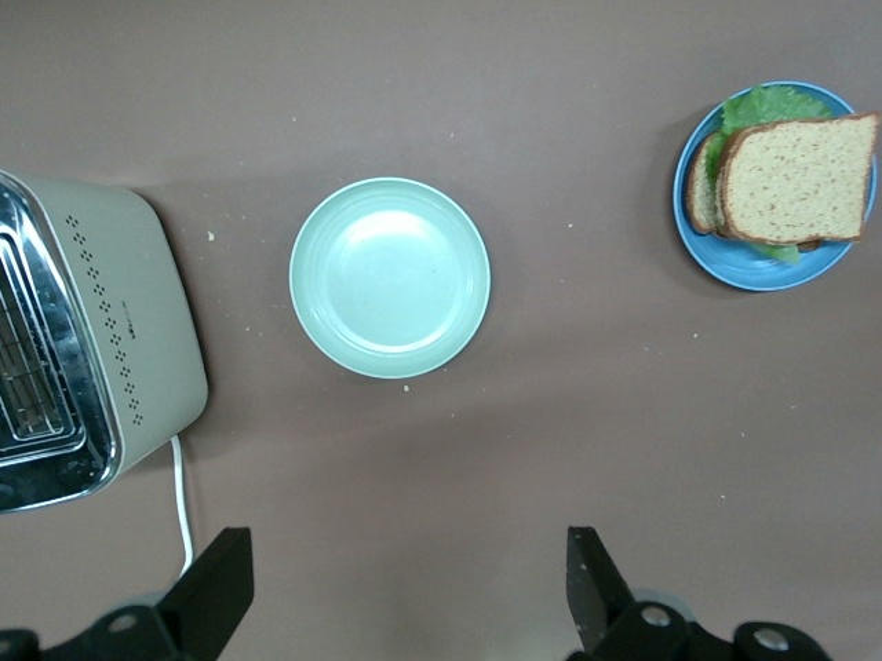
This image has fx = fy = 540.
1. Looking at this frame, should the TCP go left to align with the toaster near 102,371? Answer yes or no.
yes
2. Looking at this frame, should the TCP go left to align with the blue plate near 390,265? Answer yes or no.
yes
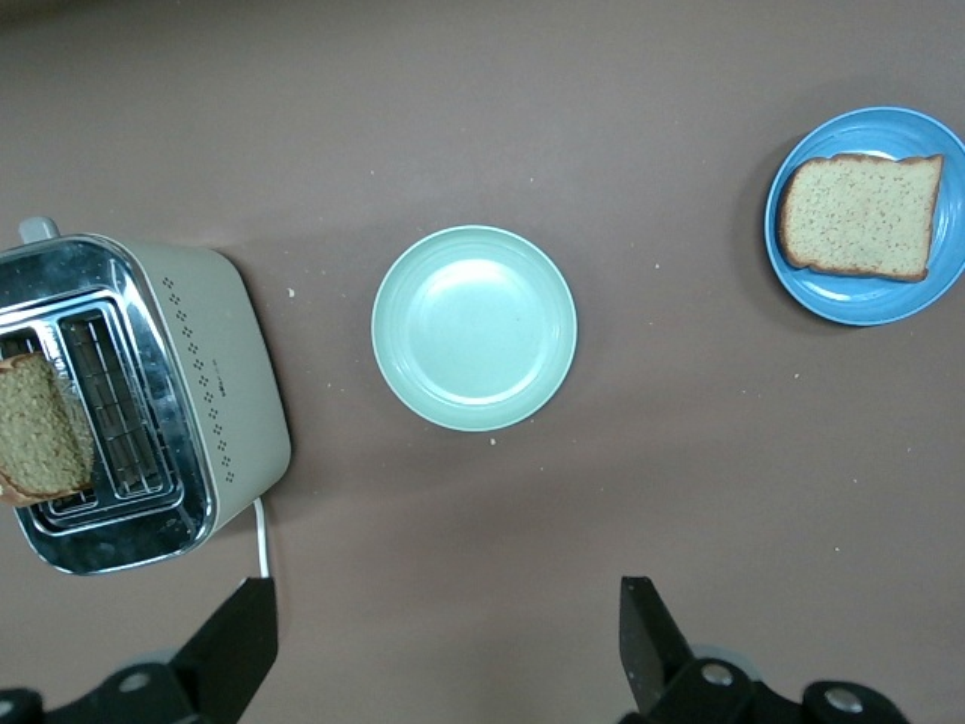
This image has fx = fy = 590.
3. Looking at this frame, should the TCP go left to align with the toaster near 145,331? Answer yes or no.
yes
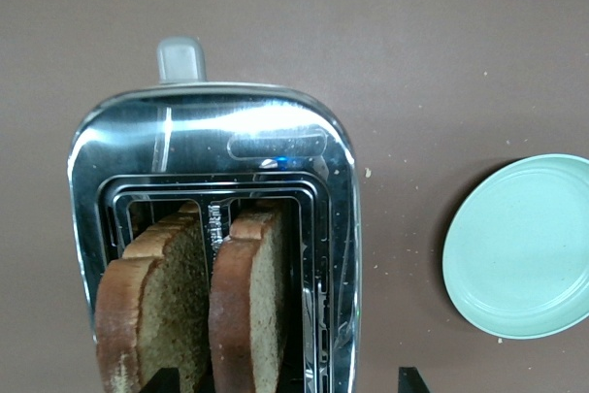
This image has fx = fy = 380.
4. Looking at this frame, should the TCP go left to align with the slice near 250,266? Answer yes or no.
yes
